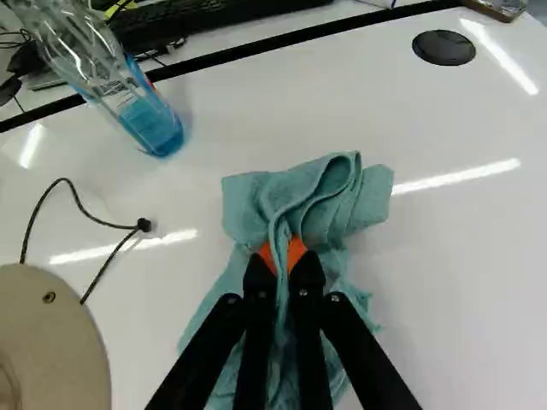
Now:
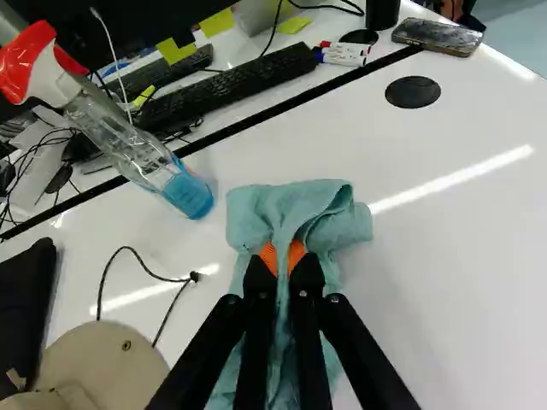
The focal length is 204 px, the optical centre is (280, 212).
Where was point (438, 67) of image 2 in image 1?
[475, 27]
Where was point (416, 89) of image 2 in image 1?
[449, 45]
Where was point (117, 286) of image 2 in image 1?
[48, 226]
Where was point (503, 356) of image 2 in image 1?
[509, 361]
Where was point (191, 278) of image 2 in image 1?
[139, 226]
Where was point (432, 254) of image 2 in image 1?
[443, 233]
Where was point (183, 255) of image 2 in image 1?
[136, 199]
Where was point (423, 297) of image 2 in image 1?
[425, 282]
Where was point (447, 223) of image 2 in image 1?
[465, 200]
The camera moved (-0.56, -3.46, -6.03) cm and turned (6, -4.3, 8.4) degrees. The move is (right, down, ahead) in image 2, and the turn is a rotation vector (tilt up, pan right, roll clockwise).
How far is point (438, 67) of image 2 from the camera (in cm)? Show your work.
In image 1: (475, 27)
Lens distortion: too large to triangulate
Estimated depth ~ 38.3 cm
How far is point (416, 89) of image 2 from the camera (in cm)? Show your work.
In image 1: (449, 45)
Lens distortion: too large to triangulate
Estimated depth ~ 36.9 cm
